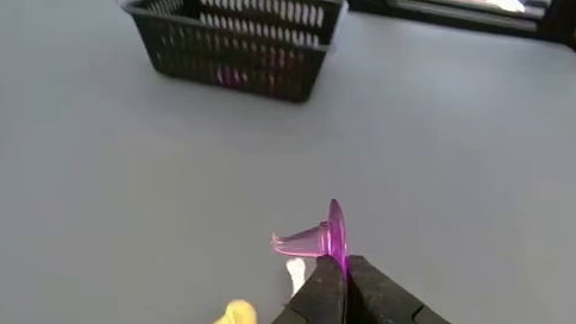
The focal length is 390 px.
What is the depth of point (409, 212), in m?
0.234
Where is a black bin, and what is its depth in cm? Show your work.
Pixel: (235, 38)
Opposite edges: (132, 16), (328, 51)
Apparent span = √((328 - 132)² + (51 - 16)²) = 199 px
Physical span ≈ 14.1 cm
Depth = focal length · physical span / apparent span = 390 · 14.1 / 199 = 27.6 cm
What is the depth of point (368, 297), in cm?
7.8
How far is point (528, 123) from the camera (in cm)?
33.0
